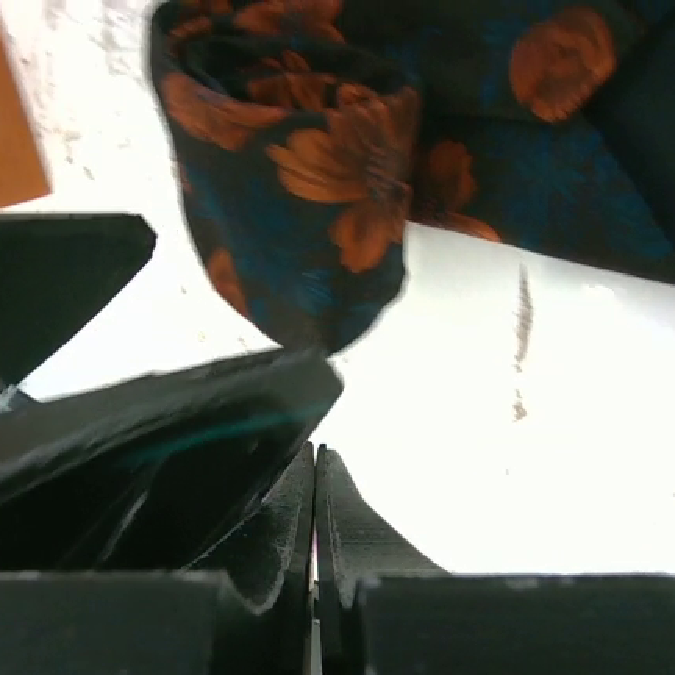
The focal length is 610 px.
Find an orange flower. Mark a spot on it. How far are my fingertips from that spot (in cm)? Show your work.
Where the fingertips would meet: pixel (315, 462), depth ≈ 14.9 cm
Orange flower: pixel (564, 58), depth ≈ 13.3 cm
Ahead = object depth - fingertip depth = 13.3 - 14.9 = -1.6 cm
Right of the fingertips ≈ 5.5 cm
Down from the fingertips ≈ -9.1 cm
Distance = sqrt(ahead^2 + right^2 + down^2) = sqrt((-1.6)^2 + 5.5^2 + (-9.1)^2) = 10.8 cm
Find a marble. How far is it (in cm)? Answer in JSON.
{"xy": [547, 414], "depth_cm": 19.3}
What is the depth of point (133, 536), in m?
0.09
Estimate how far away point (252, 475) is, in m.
0.10
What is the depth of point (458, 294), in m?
0.20
